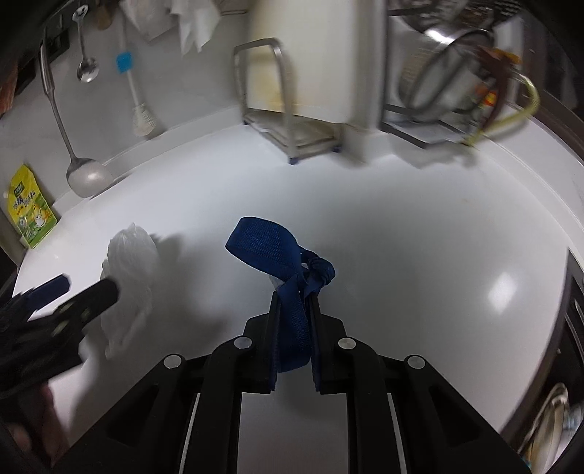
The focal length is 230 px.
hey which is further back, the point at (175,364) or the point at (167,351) point at (167,351)
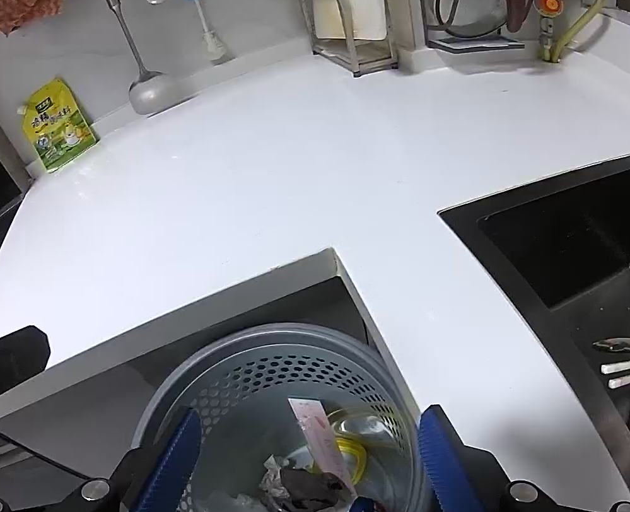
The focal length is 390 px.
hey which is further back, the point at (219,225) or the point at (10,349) point at (219,225)
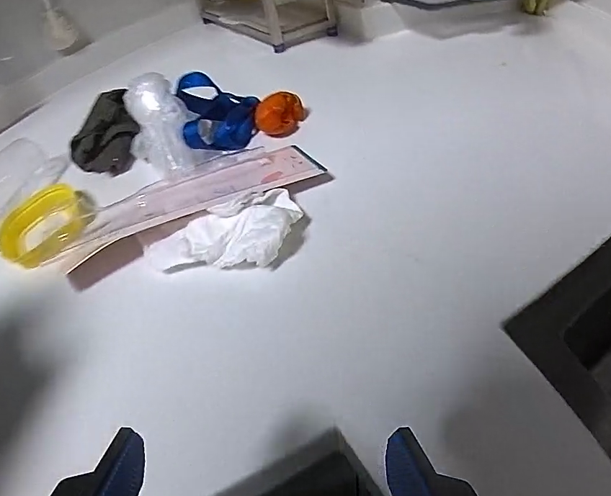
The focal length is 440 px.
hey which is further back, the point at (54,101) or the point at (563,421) point at (54,101)
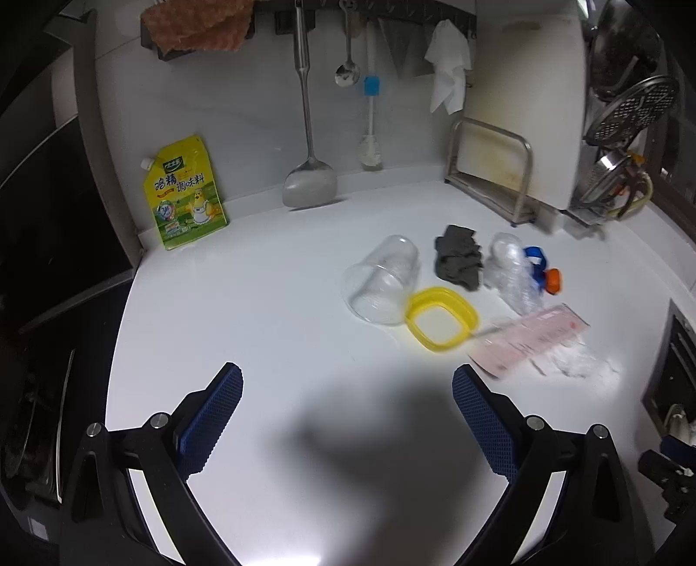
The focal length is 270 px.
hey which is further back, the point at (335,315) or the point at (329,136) point at (329,136)
